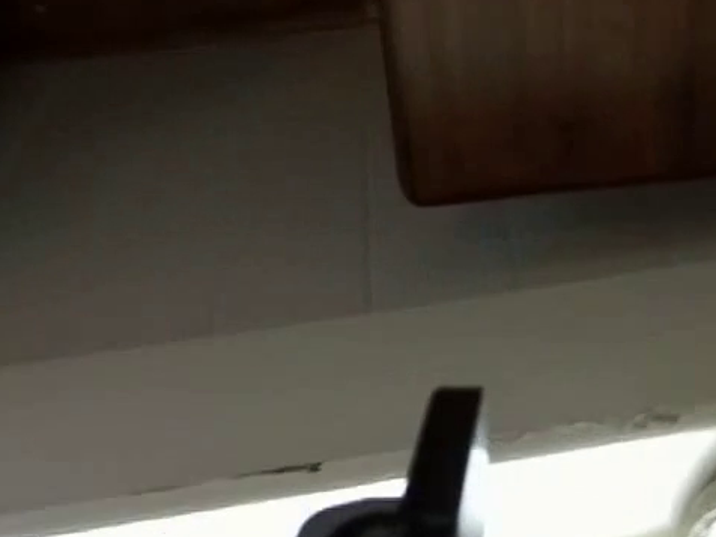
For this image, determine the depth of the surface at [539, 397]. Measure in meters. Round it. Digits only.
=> 0.45
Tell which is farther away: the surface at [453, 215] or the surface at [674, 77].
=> surface at [453, 215]
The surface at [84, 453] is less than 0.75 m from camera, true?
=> yes
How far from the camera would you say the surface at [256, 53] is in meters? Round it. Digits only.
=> 1.01
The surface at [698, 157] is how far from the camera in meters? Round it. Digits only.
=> 0.55
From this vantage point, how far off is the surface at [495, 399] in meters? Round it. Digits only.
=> 0.46
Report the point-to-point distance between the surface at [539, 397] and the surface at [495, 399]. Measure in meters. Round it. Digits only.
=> 0.02
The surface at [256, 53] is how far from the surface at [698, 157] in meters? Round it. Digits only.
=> 0.54
